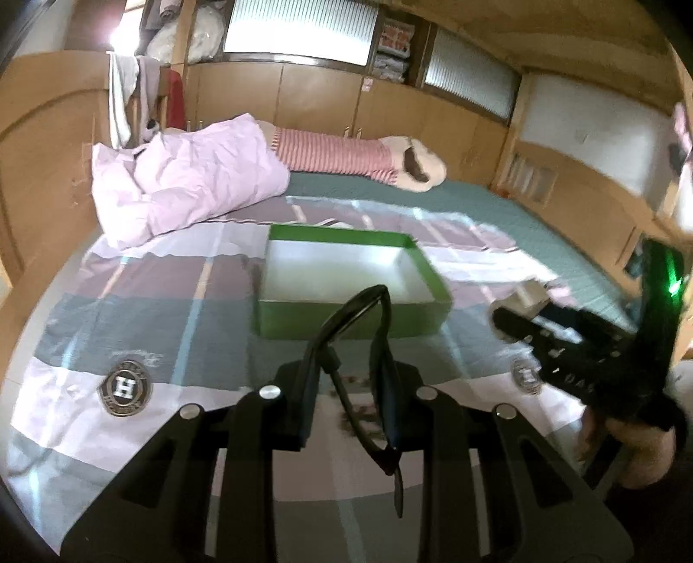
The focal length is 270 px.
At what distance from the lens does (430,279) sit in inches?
17.31

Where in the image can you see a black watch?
(352,309)

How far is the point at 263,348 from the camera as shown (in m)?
0.331

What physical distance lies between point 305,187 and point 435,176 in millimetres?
605

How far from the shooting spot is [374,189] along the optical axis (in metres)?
0.970

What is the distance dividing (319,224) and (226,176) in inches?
10.35

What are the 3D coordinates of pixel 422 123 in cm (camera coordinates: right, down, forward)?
(41.0, -81.6, 122.6)

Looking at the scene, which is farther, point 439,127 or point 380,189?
point 439,127

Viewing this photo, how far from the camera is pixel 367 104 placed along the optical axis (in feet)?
3.624

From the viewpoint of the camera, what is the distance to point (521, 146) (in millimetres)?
1295

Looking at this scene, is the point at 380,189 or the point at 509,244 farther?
the point at 380,189

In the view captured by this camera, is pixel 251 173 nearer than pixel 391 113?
Yes

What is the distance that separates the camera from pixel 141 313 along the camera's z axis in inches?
12.49

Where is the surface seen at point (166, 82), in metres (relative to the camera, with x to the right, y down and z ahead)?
(-0.685, -0.735, 0.633)

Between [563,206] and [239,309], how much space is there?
5.230 ft

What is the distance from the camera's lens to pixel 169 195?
1.517 ft

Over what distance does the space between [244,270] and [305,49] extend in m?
1.166

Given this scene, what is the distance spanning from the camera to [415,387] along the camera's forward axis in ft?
0.259
